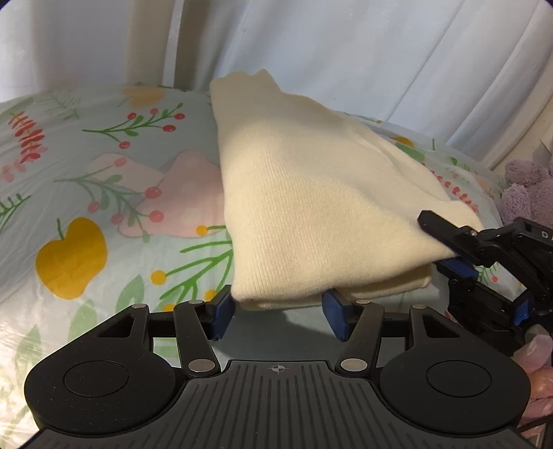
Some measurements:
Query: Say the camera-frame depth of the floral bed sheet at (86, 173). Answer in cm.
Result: Close to 17.6 cm.
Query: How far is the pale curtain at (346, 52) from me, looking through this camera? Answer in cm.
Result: 33.1 cm, roughly.
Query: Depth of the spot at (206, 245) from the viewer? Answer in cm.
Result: Maybe 17.7 cm.
